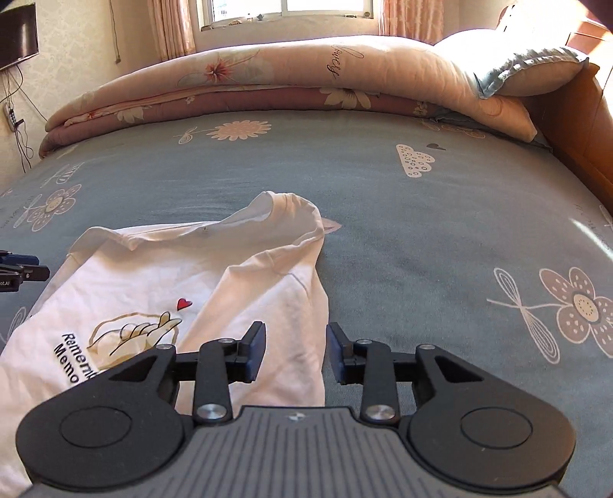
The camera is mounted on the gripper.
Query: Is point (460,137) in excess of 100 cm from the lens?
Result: No.
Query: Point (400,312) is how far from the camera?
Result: I'd say 24.0 cm.
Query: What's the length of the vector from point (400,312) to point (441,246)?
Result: Looks like 11.1 cm.
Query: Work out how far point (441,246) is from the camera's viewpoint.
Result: It's 29.6 cm away.
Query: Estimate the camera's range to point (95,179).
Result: It's roughly 50.9 cm from the lens.
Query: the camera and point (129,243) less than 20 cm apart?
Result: No.
